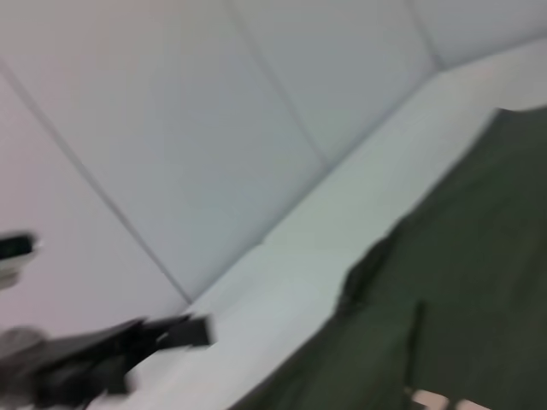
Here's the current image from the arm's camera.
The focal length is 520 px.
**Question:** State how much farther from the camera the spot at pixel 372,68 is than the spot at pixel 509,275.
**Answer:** 64.8 cm.

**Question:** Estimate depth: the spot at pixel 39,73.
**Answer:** 78.3 cm.

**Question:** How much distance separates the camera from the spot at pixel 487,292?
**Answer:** 47.3 cm.

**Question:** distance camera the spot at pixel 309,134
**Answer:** 104.8 cm.

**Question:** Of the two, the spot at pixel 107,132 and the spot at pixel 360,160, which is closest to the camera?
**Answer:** The spot at pixel 107,132.

